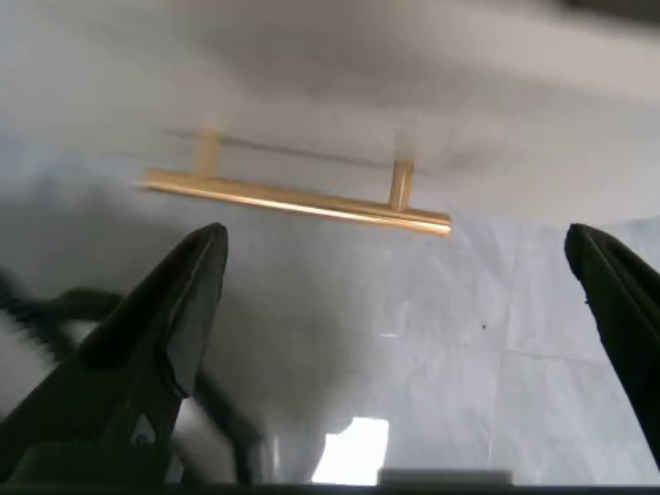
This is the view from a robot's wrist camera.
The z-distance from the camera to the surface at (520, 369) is 0.653m.
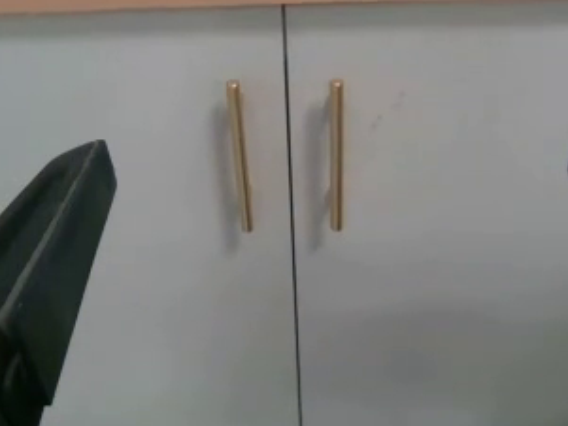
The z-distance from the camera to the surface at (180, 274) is 0.594m.
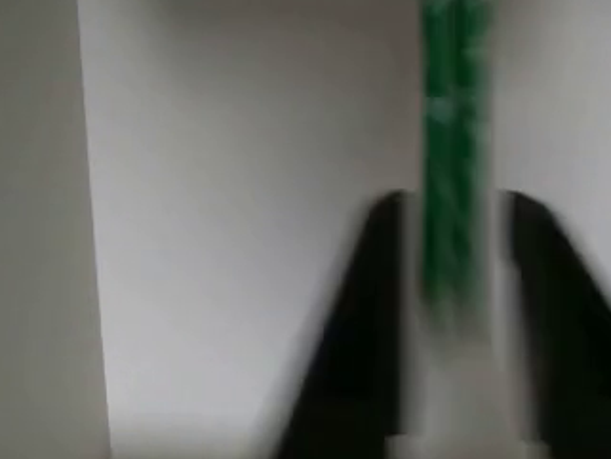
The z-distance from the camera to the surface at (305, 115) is 0.178m.
